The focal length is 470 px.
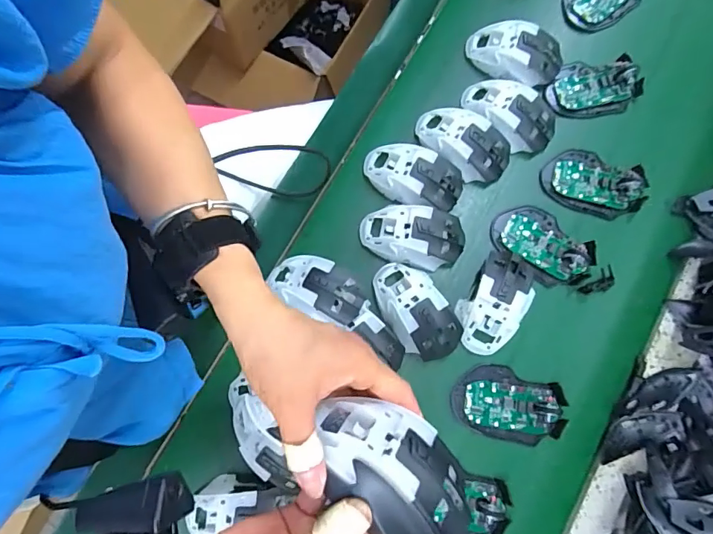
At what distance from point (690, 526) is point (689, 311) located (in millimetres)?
213

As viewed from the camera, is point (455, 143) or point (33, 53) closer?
point (33, 53)

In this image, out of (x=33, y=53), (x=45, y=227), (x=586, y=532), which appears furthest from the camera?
(x=586, y=532)

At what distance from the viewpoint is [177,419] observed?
480mm

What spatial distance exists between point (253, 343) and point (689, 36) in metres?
0.707

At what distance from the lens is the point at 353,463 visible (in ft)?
0.879

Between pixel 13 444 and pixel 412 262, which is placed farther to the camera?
pixel 412 262

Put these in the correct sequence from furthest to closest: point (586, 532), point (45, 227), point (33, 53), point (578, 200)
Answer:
point (578, 200), point (586, 532), point (45, 227), point (33, 53)

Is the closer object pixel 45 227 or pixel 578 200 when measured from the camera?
pixel 45 227

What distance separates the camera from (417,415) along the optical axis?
30.0 centimetres

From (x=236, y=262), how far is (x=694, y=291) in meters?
0.502

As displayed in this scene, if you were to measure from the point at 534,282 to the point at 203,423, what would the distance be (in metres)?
0.391

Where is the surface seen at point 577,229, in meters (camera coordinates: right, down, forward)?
(0.253, -0.043, 0.535)

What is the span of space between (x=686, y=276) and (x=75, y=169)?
0.590 metres

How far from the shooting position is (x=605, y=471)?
48.5 cm

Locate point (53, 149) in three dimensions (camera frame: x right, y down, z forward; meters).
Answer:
(-0.131, -0.050, 0.201)

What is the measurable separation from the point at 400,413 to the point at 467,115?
1.235 feet

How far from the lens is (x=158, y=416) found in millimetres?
443

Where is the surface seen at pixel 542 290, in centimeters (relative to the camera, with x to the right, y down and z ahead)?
(20.9, 2.6, 52.3)

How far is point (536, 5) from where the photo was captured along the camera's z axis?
599mm

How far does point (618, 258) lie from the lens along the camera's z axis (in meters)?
0.530

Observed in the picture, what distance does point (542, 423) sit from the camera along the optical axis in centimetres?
48.5

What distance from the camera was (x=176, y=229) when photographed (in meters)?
0.285
